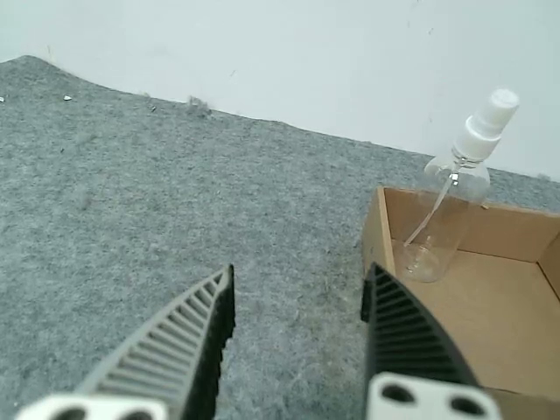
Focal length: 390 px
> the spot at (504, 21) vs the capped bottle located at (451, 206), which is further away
Farther: the spot at (504, 21)
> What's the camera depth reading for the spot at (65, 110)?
Roughly 39.8 cm from the viewpoint.
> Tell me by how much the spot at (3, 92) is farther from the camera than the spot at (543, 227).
10.9 cm.
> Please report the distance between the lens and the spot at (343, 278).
I'd estimate 27.4 cm.
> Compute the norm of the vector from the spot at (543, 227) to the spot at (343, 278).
Approximately 15.9 cm.
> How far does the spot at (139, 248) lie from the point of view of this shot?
The depth is 27.5 cm.
